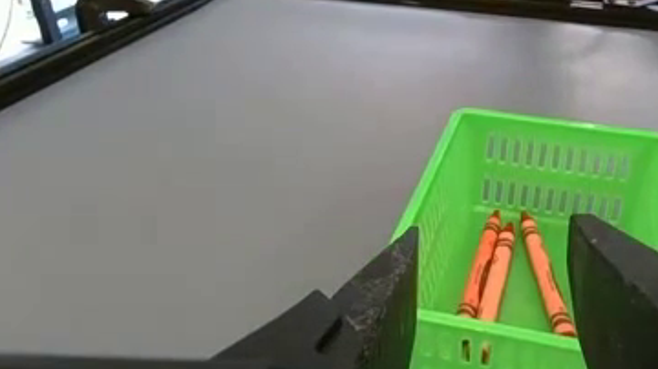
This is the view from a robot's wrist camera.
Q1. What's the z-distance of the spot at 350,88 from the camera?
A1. 0.470 metres.

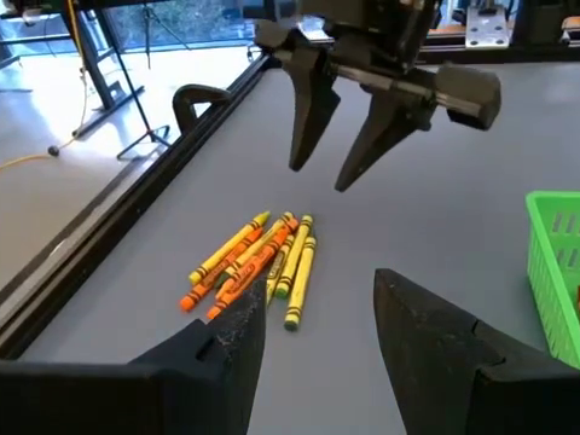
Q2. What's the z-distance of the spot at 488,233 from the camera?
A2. 0.294 metres.

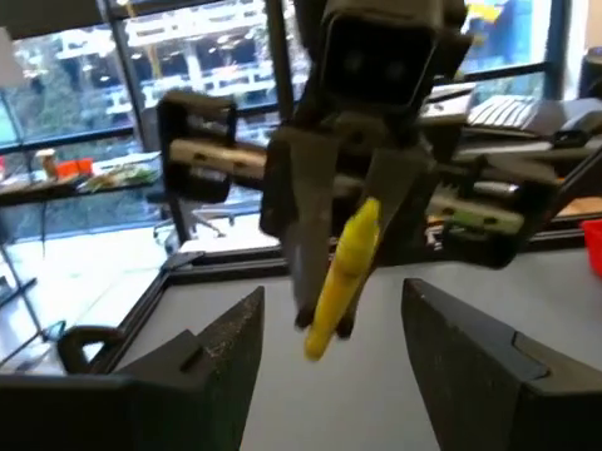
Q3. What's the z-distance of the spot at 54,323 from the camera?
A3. 2.235 metres.

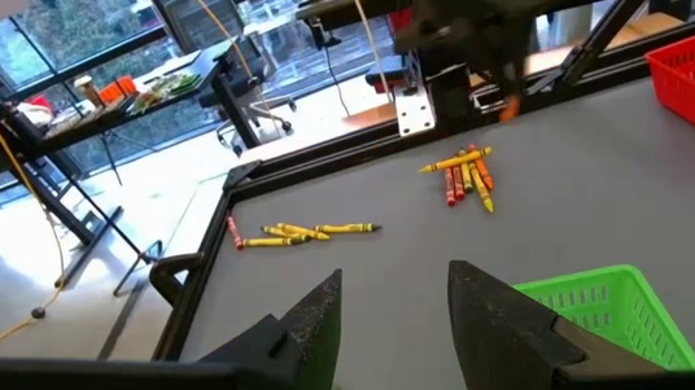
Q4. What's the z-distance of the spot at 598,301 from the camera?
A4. 0.291 metres.

